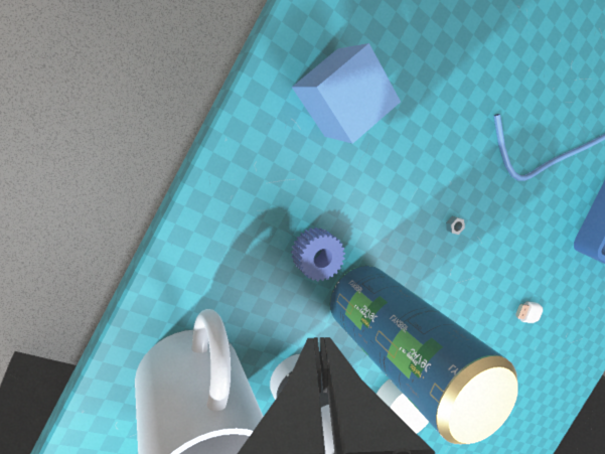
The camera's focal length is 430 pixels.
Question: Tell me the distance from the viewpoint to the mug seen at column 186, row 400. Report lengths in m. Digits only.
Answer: 0.229

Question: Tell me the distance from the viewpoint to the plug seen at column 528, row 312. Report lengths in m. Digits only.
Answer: 0.411

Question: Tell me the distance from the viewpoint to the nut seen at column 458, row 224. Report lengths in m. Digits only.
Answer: 0.353

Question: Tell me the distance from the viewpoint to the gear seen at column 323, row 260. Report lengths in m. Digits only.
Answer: 0.307

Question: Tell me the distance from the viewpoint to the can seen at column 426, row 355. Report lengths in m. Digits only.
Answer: 0.230

